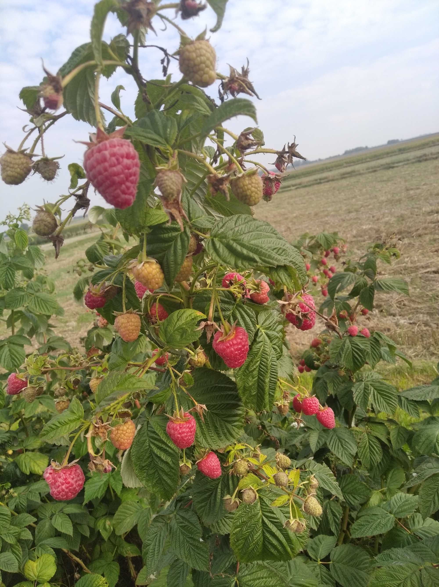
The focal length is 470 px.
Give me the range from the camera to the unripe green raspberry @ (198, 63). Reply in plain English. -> The unripe green raspberry @ (198, 63) has a depth from the camera of 19.2 cm.
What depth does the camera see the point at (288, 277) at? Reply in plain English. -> Along the camera's viewing axis, the point at (288, 277) is 23.1 cm out.
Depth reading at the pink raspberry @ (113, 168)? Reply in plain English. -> The camera is separated from the pink raspberry @ (113, 168) by 18.0 cm.
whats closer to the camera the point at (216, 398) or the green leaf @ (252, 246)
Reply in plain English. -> Between the point at (216, 398) and the green leaf @ (252, 246), the one closer to the camera is the green leaf @ (252, 246).
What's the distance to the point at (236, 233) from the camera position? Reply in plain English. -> The depth of the point at (236, 233) is 21.4 cm.
